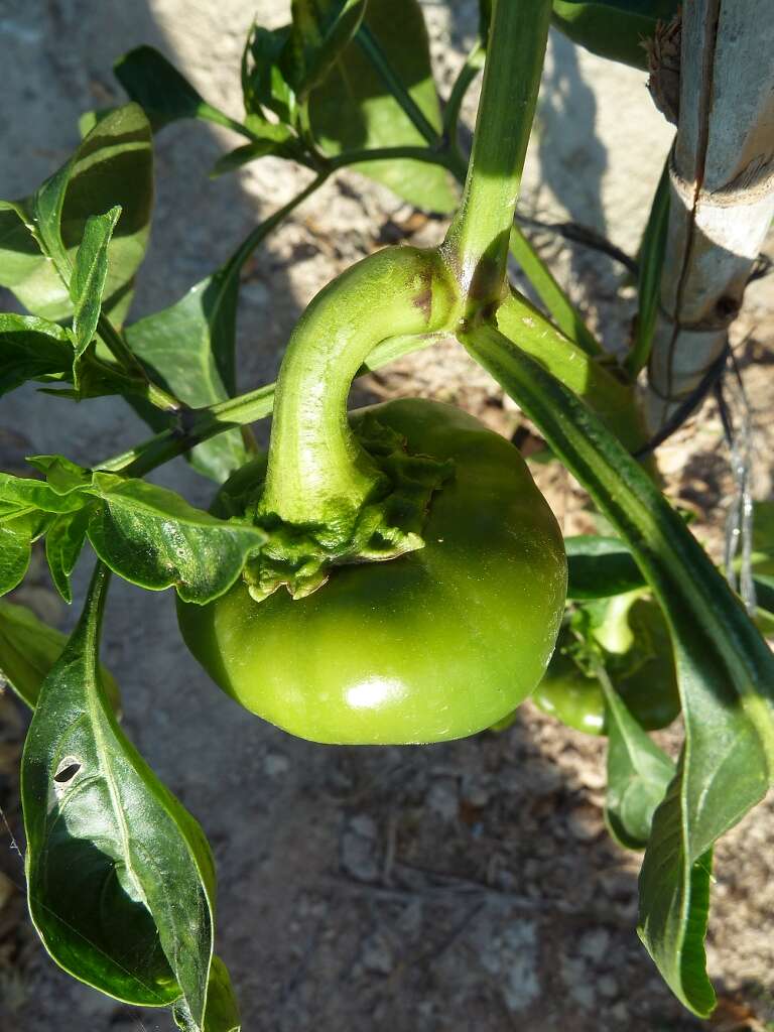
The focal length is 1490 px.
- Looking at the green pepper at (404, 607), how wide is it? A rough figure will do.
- About 67 mm.
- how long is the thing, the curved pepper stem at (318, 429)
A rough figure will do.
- Looks like 66 mm.
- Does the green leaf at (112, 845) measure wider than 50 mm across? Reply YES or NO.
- NO.
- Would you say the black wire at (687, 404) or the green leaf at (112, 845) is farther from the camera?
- The black wire is farther.
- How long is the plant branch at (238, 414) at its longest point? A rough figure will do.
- 72 mm.
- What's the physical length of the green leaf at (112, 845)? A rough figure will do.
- 85 mm.
